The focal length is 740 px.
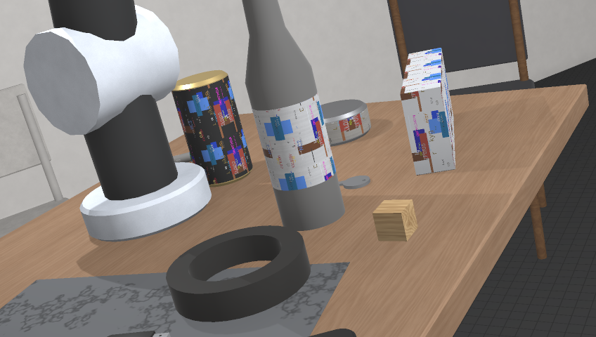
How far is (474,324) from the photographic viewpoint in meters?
2.00

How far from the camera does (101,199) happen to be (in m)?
0.78

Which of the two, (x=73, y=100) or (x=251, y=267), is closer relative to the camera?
(x=251, y=267)

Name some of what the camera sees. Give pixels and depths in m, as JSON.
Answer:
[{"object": "can", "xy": [213, 126], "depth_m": 0.815}, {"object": "block", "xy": [395, 220], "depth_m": 0.590}, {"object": "key", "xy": [355, 182], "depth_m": 0.739}]

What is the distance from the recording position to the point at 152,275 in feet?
2.12

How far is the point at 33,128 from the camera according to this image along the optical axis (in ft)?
7.63

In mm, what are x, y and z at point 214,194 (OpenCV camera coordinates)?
(-92, 29, 817)

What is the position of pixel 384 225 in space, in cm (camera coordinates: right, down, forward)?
(7.0, 4.6, 59.6)

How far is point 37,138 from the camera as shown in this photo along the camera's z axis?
91.96 inches

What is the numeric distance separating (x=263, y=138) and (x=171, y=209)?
152mm

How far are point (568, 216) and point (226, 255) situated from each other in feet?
6.82

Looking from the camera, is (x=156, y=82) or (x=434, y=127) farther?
(x=156, y=82)

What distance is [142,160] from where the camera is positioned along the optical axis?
0.75 metres

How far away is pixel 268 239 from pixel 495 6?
1982 mm

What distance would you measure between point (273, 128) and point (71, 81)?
212 mm

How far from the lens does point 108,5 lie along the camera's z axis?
69.7 centimetres

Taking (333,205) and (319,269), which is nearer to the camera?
(319,269)

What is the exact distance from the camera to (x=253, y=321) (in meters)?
0.53
